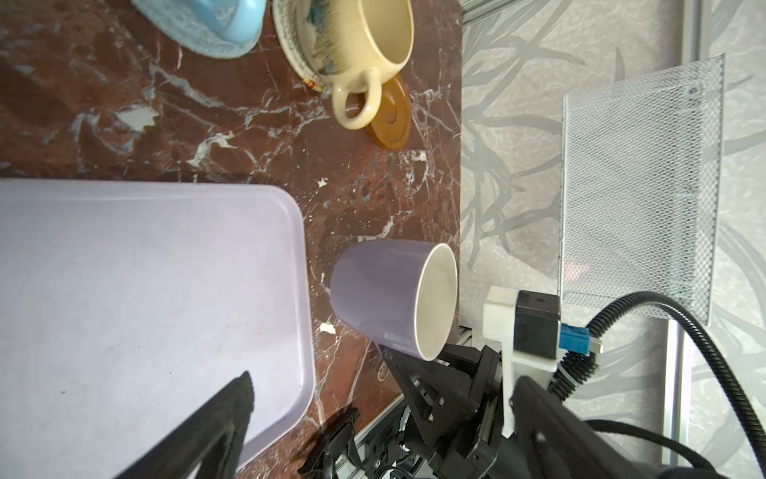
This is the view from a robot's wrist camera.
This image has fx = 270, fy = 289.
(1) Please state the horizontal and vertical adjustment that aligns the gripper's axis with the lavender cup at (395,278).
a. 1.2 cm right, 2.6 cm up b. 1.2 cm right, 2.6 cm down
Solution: b
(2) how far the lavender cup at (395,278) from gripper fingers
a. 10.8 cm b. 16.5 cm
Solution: a
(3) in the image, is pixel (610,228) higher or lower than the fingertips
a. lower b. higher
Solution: b
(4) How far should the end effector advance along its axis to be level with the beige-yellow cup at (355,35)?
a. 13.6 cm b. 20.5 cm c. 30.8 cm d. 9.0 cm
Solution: b
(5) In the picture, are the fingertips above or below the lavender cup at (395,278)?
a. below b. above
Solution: a
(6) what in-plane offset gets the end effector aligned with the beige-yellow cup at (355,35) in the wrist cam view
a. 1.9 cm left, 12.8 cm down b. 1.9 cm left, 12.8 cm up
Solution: b
